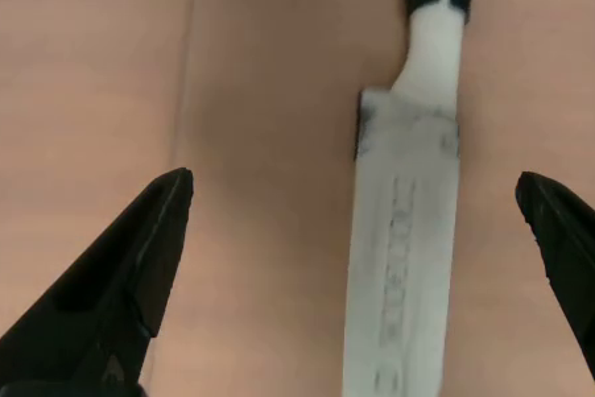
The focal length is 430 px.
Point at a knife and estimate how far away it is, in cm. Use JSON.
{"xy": [405, 153], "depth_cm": 19.2}
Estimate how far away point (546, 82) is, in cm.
21.2
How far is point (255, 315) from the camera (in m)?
0.198
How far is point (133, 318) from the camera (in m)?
0.084
